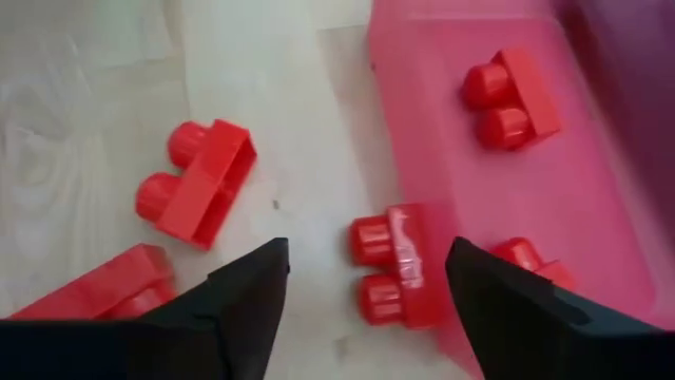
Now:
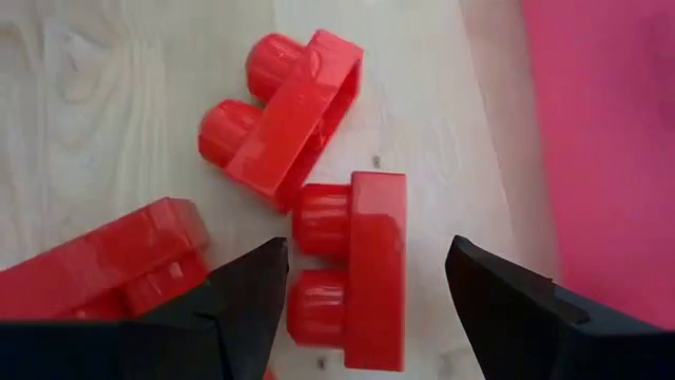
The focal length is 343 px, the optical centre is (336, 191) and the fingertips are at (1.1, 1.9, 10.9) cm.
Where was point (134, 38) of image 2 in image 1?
[79, 132]
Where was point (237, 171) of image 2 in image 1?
[166, 223]
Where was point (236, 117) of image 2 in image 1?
[163, 184]
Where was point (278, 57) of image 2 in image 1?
[191, 138]
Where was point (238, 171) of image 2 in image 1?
[166, 223]
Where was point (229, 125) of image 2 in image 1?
[158, 190]
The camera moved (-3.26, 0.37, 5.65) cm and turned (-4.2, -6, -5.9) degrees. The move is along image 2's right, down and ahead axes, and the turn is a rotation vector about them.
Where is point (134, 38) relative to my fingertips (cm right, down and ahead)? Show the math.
In image 1: (79, 132)
Lens distortion: small
With the camera's turn undone = (79, 132) rotated by (4.2, 6, 5.9) degrees = (135, 88)
Shift in y = 88 - 38 = 50 px
Pixels from centre = 88 - 191 = -103 px
Depth = (focal length × move down - pixels from centre × move ahead) / shift = (343 × 0.37 - (-103) × 5.65) / 50 = (126.91 - (-581.95)) / 50 = 708.86 / 50 = 14.2 cm
Right of the camera ≈ -8.5 cm
Down from the camera ≈ -6.4 cm
From the fingertips = (right, down, depth) - fingertips = (-8.5, -6.4, 14.2) - (1.1, 1.9, 10.9) = (-9.6, -8.3, 3.3) cm
Between the fingers? no
